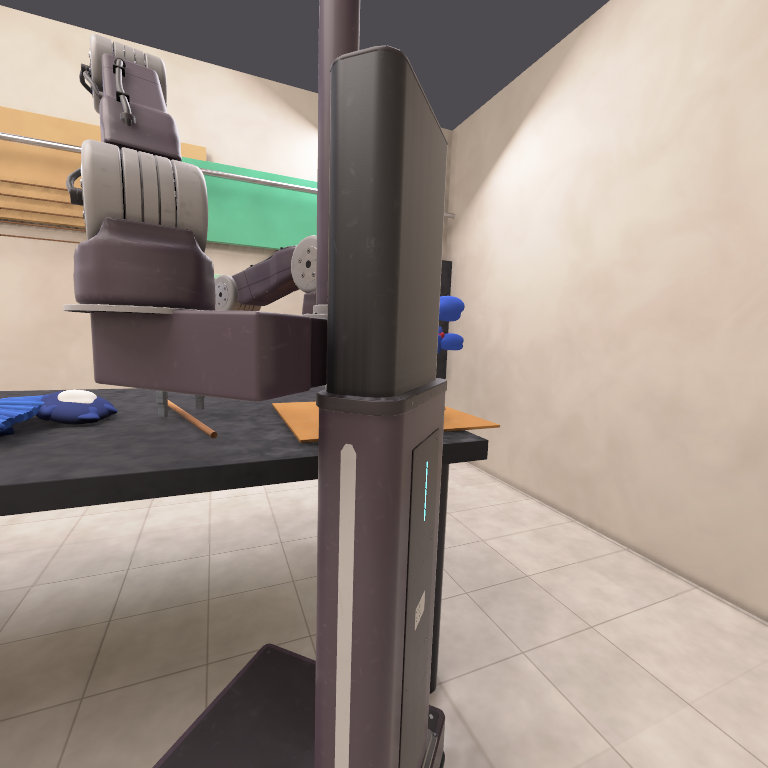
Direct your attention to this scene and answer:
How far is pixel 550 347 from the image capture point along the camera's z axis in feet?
7.436

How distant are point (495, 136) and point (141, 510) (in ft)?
10.403

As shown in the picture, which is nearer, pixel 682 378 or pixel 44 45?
pixel 682 378

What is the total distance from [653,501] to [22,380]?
3395 mm

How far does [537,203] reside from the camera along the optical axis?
2.336 m

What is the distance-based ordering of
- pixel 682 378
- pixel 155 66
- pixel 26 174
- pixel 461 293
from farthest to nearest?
pixel 461 293 → pixel 26 174 → pixel 682 378 → pixel 155 66

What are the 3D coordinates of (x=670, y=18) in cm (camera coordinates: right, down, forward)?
(120.2, -153.4, 164.5)

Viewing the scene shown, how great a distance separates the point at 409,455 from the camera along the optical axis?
452 mm

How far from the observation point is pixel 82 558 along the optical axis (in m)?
1.629

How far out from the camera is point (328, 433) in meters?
0.426

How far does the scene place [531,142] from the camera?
2.370 metres

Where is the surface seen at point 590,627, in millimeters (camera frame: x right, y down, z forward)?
(704, 831, 1337)

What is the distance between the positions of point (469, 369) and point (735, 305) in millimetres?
1678

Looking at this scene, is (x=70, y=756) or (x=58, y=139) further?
(x=58, y=139)

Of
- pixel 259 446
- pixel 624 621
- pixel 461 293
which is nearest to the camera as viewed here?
pixel 259 446

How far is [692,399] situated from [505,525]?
3.348 ft

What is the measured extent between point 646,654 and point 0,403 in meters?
1.931

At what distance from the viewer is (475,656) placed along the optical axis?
1199 mm

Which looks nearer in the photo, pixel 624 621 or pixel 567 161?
pixel 624 621

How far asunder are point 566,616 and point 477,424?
34.24 inches

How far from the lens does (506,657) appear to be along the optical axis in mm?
1199

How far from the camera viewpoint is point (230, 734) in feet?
2.324

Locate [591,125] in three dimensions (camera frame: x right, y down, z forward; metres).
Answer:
(1.056, -1.316, 1.995)
